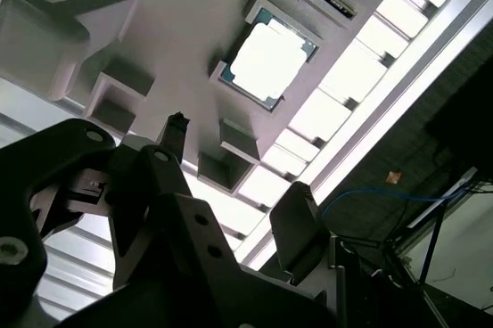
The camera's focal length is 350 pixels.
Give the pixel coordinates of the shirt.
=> I'd need a view that shows the shirt, and this one doesn't.
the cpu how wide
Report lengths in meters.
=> My estimate is 0.043 m.
